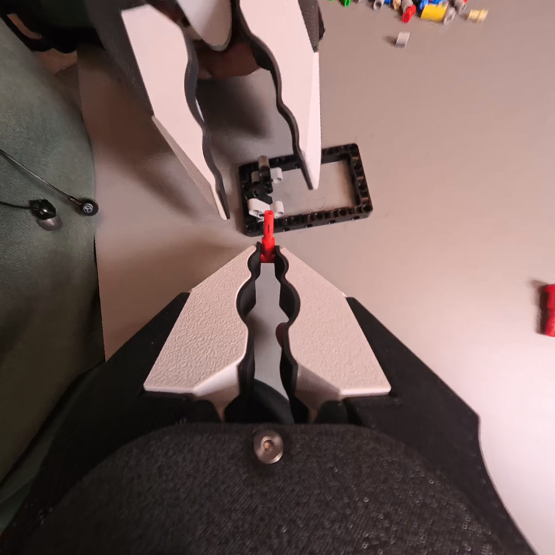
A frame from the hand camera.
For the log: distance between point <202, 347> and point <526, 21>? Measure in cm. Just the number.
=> 32.7
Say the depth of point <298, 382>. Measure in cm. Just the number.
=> 7.3
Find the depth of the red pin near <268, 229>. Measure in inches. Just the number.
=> 5.0
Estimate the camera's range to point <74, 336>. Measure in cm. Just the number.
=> 17.5
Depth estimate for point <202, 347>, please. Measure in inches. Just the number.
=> 2.9
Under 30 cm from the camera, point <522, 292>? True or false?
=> True
